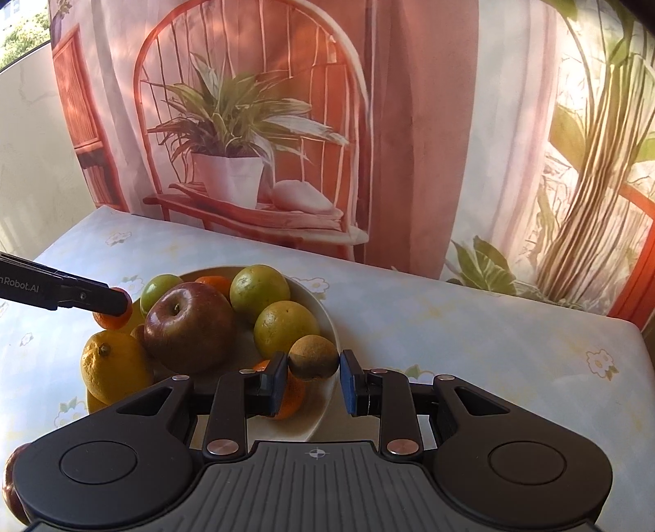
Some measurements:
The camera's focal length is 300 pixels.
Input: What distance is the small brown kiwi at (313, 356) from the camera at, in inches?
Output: 5.2 inches
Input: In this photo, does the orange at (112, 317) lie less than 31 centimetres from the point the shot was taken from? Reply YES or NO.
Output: YES
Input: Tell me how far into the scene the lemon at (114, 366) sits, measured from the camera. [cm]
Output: 15.7 centimetres
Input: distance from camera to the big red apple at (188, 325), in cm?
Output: 18.0 centimetres
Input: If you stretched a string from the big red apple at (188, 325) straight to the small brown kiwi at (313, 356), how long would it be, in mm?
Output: 92 millimetres
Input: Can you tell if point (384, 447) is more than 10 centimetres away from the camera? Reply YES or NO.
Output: NO
